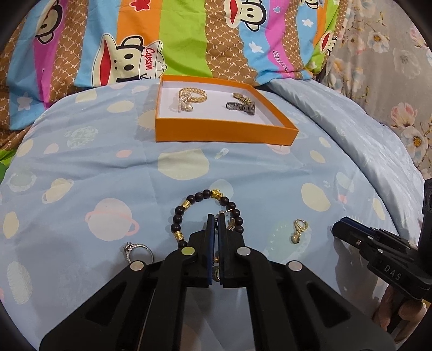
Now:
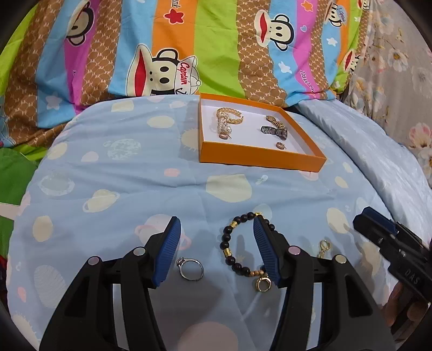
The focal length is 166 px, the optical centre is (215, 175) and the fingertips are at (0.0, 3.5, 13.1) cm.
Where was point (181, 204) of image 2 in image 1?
[131, 185]
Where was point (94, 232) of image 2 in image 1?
[50, 222]
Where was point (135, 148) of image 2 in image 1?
[93, 134]
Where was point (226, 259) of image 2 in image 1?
[178, 244]
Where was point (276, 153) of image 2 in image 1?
[239, 125]
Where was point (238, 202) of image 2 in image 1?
[192, 180]
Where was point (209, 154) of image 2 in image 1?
[163, 132]
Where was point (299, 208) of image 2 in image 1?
[266, 183]
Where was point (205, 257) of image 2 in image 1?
[155, 242]
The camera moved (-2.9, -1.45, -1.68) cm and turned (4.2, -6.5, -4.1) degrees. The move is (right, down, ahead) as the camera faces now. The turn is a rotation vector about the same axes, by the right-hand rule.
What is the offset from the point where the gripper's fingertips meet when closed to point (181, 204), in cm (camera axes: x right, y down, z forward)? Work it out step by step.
In image 1: (131, 185)
Lens distortion: too large to triangulate
Estimated depth ≈ 16.5 cm
Right of the camera = (x − centre x) × depth / focal length = (181 − 215) × 16.5 / 166 = -3.4 cm
Down from the camera = (y − centre y) × depth / focal length = (204 − 175) × 16.5 / 166 = 2.9 cm
Offset = (right, down, depth) − fingertips = (-3.4, 2.9, 16.5) − (0.0, 3.5, 13.1) = (-3.4, -0.6, 3.4) cm
Is that point where the fingertips would close? no
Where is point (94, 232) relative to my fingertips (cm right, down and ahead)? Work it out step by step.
In image 1: (50, 222)
Lens distortion: too large to triangulate
Estimated depth ≈ 12.0 cm
Right of the camera ≈ -11.6 cm
Down from the camera ≈ 5.4 cm
Offset = (right, down, depth) − fingertips = (-11.6, 5.4, 12.0) − (0.0, 3.5, 13.1) = (-11.6, 1.9, -1.1) cm
Is that point where the fingertips would close? no
